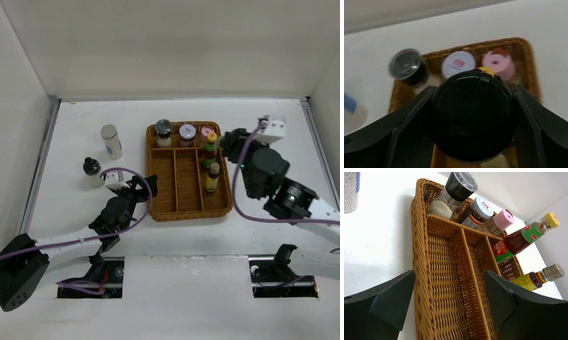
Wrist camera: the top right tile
Give me the width of the round black lid at 473,113, please. Answer: 3.9 centimeters
Can you tell how far the round black lid at 473,113 is from the camera? Answer: 11.5 centimeters
